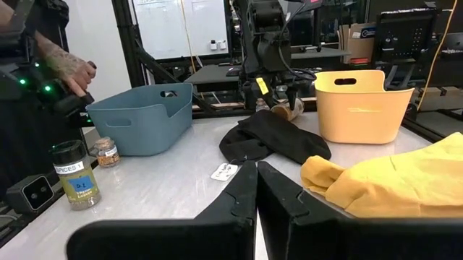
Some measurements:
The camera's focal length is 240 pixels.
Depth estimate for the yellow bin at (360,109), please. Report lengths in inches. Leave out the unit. 18.4
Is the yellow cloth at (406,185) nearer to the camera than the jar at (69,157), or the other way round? yellow cloth
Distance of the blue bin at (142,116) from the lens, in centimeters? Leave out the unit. 47.0
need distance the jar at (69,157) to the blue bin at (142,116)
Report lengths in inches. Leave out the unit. 6.1
